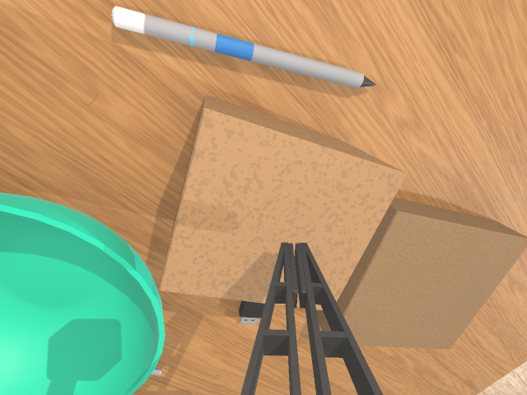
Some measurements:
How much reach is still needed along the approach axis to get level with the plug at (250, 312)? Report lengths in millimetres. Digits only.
62

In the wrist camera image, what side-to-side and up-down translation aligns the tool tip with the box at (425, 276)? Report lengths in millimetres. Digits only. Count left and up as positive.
(-107, -73)

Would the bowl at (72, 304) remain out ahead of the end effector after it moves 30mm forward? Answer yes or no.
yes

